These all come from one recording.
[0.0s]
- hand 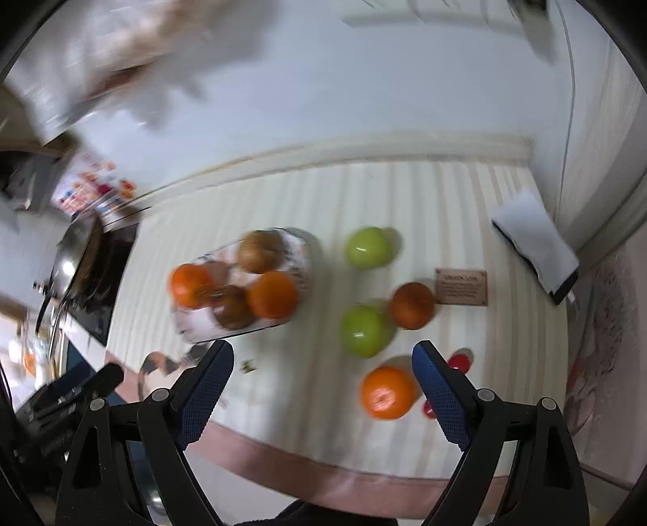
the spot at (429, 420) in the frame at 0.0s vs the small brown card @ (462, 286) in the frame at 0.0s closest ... the spot at (429, 420) in the frame at 0.0s
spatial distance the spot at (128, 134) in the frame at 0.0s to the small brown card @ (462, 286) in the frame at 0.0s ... 27.6 in
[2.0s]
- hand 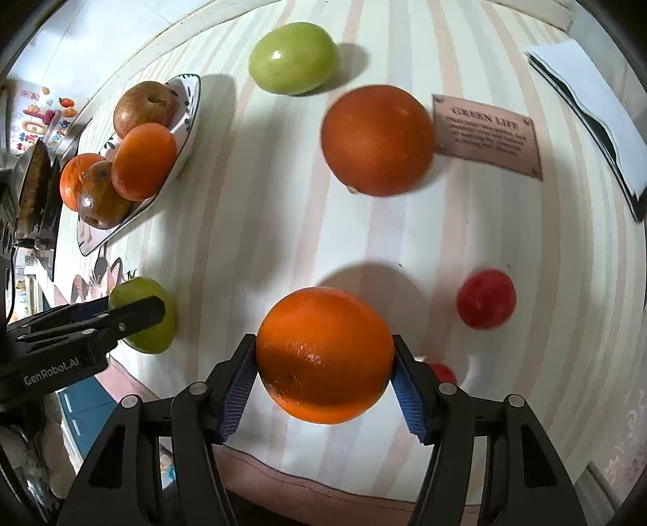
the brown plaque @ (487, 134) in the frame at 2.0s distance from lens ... 4.3 in
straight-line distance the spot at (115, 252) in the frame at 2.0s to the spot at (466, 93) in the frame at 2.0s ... 14.2 in
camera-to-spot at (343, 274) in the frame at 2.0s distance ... 5.3 in
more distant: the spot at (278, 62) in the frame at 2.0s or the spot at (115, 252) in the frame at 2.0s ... the spot at (115, 252) in the frame at 2.0s
